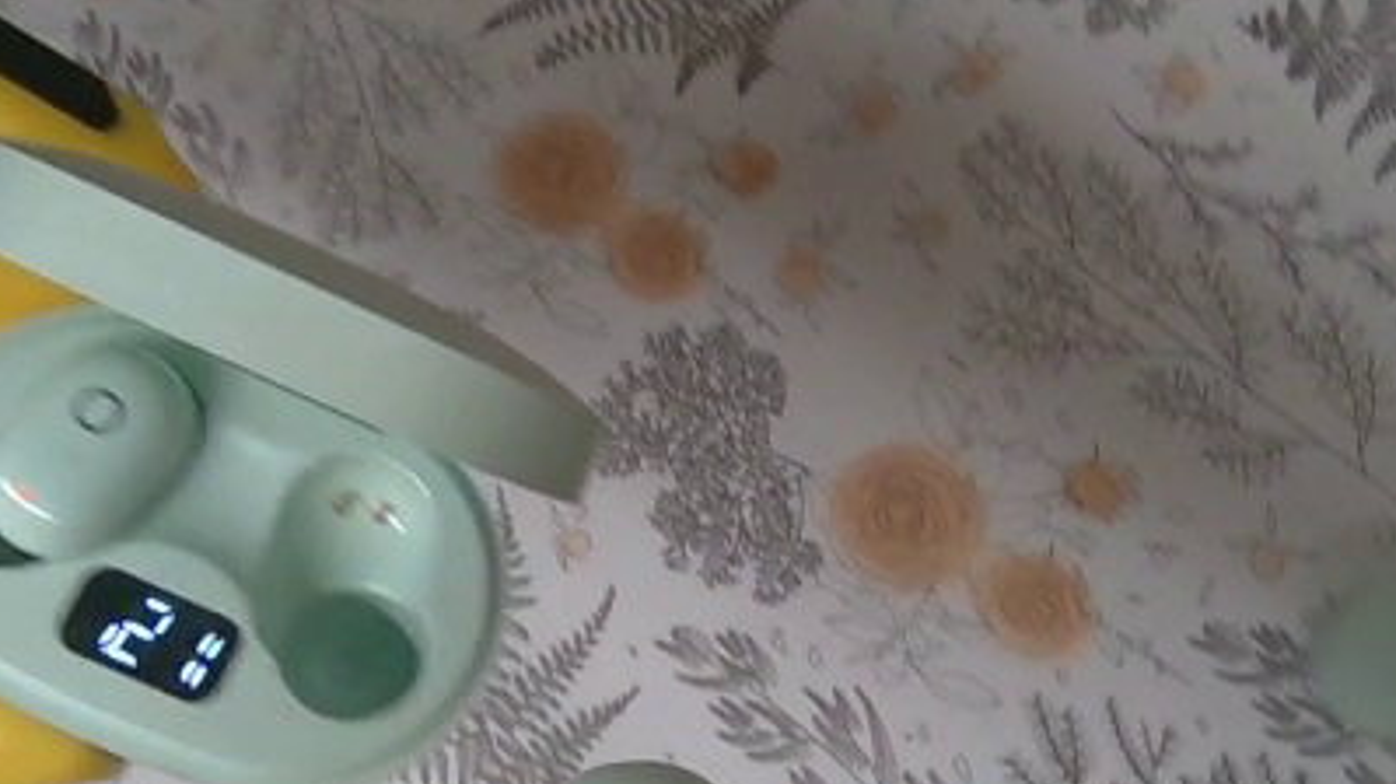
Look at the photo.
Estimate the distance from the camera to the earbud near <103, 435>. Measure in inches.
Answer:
4.8
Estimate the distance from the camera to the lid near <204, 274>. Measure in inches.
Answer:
3.9
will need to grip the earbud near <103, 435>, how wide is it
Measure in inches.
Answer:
0.6
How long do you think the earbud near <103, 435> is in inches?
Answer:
0.8
